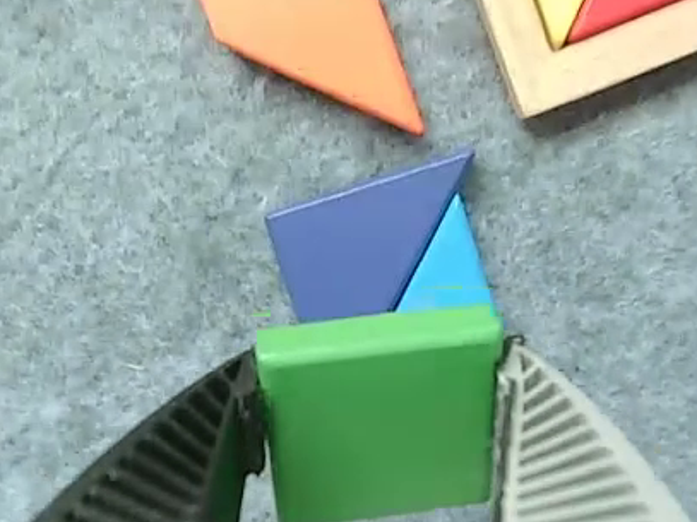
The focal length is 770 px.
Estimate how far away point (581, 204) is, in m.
0.169
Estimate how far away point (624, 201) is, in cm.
16.8
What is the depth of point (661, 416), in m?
0.173
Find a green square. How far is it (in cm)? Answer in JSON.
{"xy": [381, 403], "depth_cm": 12.3}
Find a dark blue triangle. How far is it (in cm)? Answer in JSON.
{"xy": [350, 245], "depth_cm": 16.7}
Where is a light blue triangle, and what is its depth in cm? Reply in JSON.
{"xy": [449, 279], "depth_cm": 16.6}
